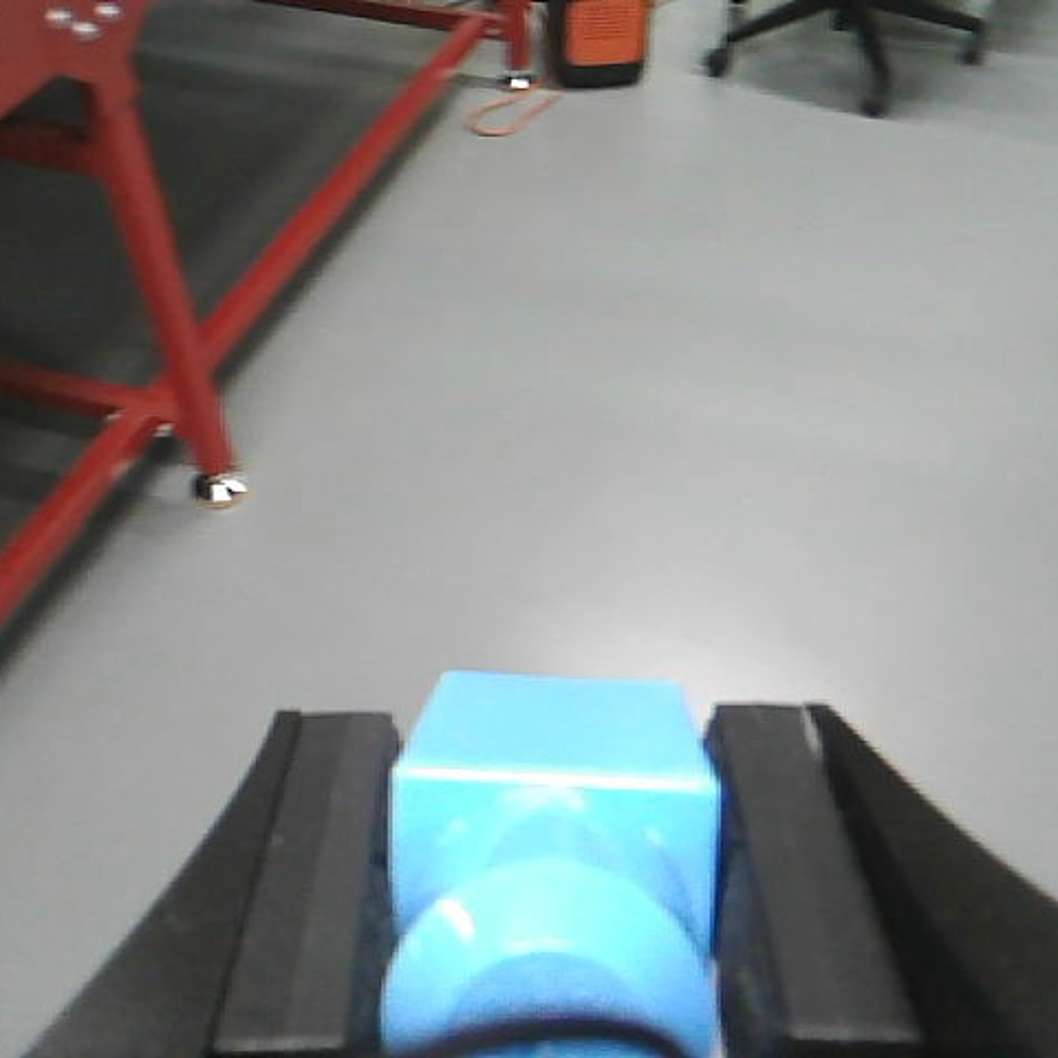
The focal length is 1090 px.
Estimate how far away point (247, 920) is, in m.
0.09
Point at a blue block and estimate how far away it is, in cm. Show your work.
Pixel: (556, 803)
Edge pixels: (391, 860), (715, 867)
Apparent size = √((715 - 391)² + (867 - 860)²) = 324 px
True size ≈ 3.2 cm
Distance = focal length × true size / apparent size = 1090 × 3.2 / 324 = 10.8 cm
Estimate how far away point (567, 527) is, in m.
1.60
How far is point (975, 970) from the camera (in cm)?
7.6
